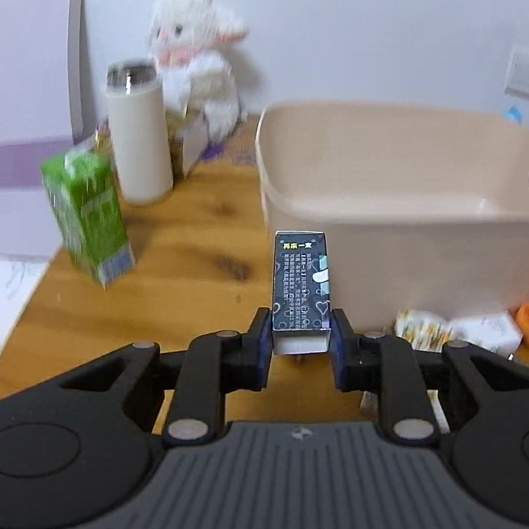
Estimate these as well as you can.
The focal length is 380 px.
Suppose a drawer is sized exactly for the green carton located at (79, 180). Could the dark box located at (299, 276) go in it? yes
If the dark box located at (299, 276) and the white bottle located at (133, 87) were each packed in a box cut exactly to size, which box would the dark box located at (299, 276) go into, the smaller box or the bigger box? the smaller box
